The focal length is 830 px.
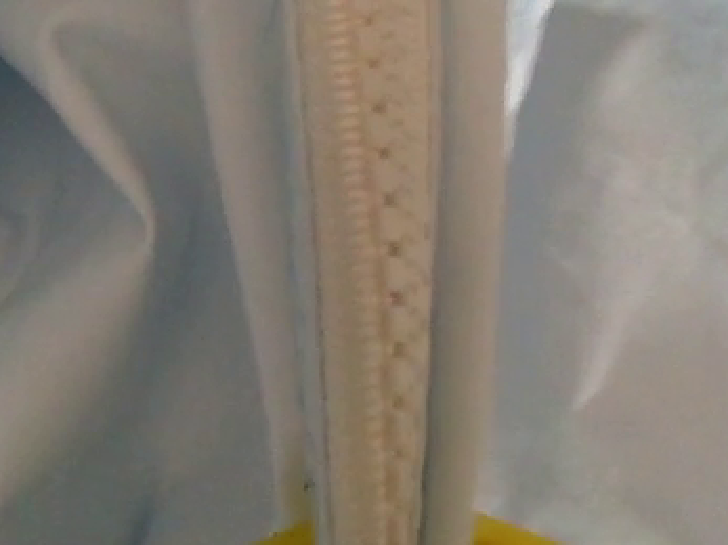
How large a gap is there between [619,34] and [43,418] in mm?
121

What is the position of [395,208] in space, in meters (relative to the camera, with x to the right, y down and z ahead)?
(0.002, -0.005, 0.060)

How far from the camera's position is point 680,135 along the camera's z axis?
0.15 metres

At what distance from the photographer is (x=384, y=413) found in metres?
0.06

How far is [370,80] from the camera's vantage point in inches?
2.37

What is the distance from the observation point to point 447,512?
6.4cm

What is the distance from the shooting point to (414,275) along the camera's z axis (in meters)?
0.06

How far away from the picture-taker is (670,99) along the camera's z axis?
0.502 ft

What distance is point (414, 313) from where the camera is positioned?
0.06m

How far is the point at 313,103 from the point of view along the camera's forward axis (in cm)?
6.0

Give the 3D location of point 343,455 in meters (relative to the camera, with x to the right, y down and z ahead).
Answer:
(-0.001, 0.013, 0.060)

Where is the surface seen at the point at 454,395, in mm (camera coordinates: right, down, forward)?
(7, 9, 64)

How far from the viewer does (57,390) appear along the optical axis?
0.386 feet

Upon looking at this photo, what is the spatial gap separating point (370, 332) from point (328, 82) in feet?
0.06

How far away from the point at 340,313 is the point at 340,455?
0.033 feet
